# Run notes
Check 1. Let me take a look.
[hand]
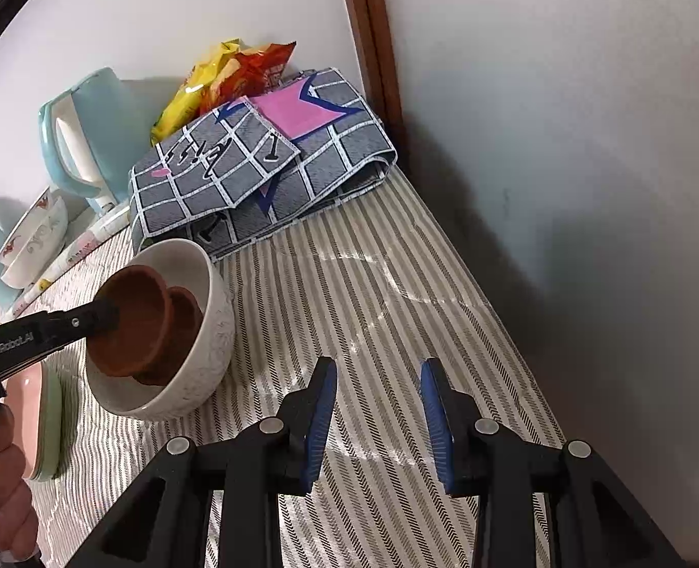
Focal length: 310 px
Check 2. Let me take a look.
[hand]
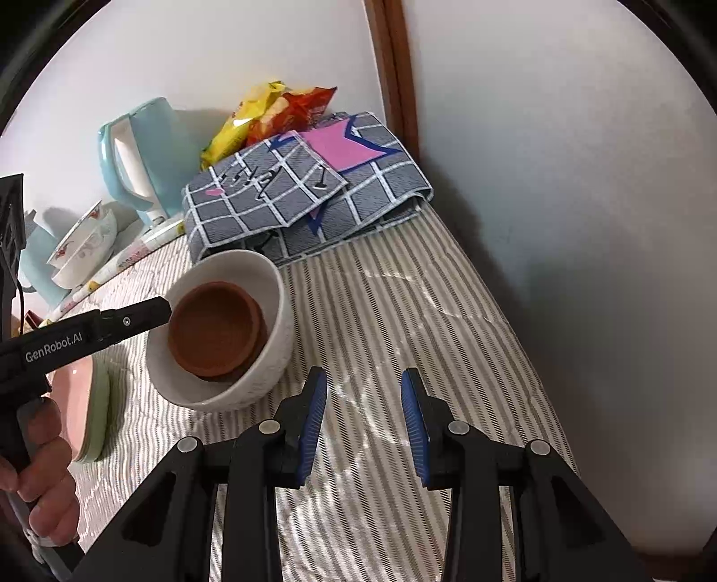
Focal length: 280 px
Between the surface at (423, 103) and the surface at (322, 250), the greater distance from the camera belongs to the surface at (423, 103).
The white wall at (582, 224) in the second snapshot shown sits 19.4 centimetres from the camera.
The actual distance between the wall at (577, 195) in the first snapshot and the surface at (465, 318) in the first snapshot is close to 14.7 centimetres.
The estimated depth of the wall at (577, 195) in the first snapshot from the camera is 19.8 centimetres.
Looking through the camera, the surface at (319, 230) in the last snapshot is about 26.2 centimetres away.
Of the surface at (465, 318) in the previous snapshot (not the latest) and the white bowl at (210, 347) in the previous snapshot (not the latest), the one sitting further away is the surface at (465, 318) in the previous snapshot (not the latest).
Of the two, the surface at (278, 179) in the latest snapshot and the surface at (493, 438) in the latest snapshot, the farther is the surface at (278, 179) in the latest snapshot.
